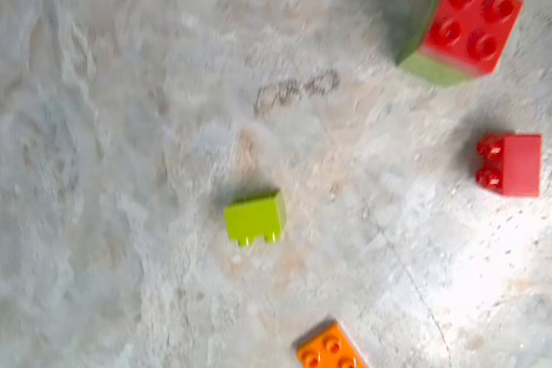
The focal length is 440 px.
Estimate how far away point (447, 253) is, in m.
0.27
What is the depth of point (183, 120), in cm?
28.3
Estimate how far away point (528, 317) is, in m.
0.27
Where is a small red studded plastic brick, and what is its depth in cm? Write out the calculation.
Position in the image: (472, 22)
Edge pixels: (435, 11), (506, 41)
Size in pixels = sqrt((506 - 435)**2 + (41 - 11)**2) = 77 px
Actual size ~ 3.3 cm
Depth = focal length * actual size / size in pixels = 440 * 3.3 / 77 = 18.9 cm
